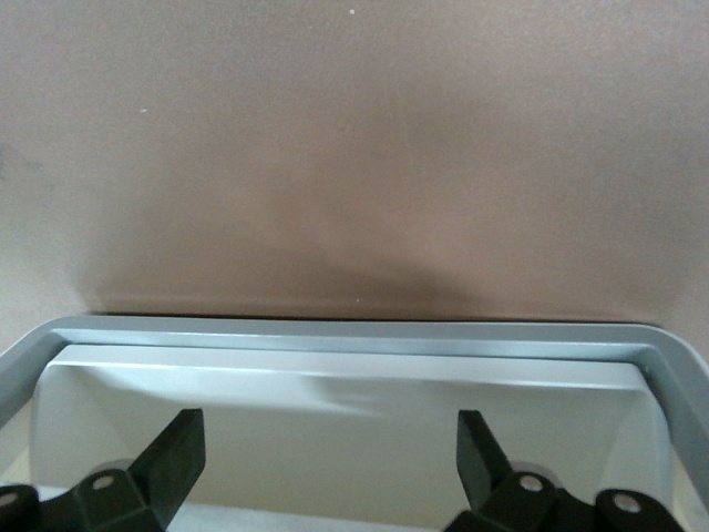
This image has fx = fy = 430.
### From where this photo was taken, how far away is the point at (44, 269)? A rough figure will do.
I'd estimate 208 millimeters.

### Find the distance between the point at (357, 464) and the camera. A rough figure will do.
Roughly 211 millimeters.

### distance camera the point at (515, 150)
A rough figure will do.
About 135 millimeters.

### How far does the camera sit from the point at (497, 350)? A rough figure will do.
That's 166 millimeters.

